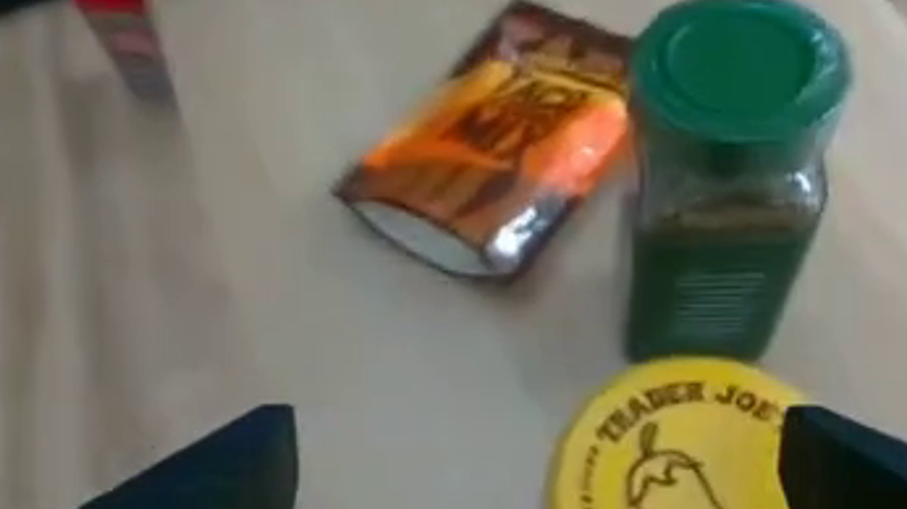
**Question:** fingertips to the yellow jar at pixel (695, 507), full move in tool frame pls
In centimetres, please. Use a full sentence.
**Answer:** Seen from the gripper's frame, the fingertips reach the yellow jar at pixel (695, 507) by moving 2.4cm to the right, 1.9cm down and 1.2cm forward.

